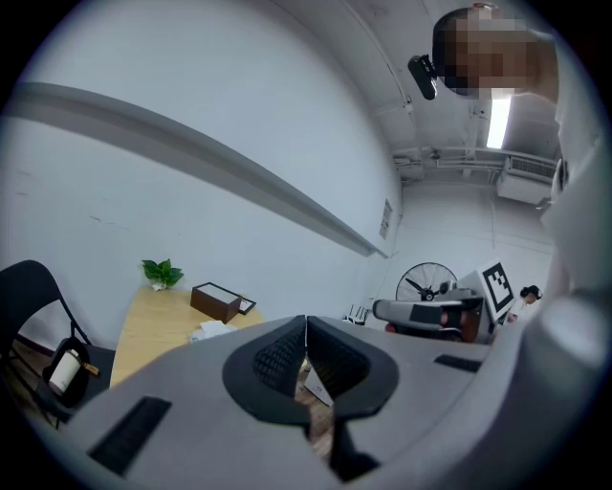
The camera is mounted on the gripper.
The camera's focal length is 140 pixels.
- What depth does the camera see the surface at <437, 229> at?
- approx. 2.14 metres
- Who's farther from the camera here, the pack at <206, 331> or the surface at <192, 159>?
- the surface at <192, 159>
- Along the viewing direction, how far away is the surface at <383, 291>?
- approx. 2.42 metres
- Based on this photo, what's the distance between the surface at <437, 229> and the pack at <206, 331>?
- approx. 3.34 metres
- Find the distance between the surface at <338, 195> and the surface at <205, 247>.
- approx. 1.03 metres
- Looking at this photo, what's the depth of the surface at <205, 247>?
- approx. 0.70 metres
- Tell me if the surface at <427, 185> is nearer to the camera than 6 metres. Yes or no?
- yes
